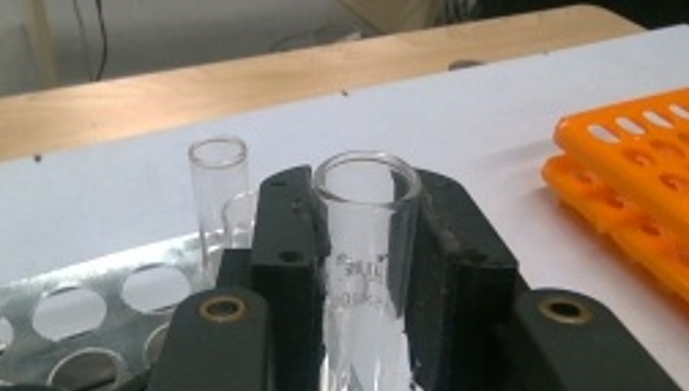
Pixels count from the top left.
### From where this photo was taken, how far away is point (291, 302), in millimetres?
about 82 mm

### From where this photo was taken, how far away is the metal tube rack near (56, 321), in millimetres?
about 147 mm

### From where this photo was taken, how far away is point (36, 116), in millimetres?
about 373 mm

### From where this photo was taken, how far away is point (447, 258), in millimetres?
about 83 mm

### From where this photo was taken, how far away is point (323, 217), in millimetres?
about 94 mm

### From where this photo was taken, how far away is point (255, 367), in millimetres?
about 63 mm

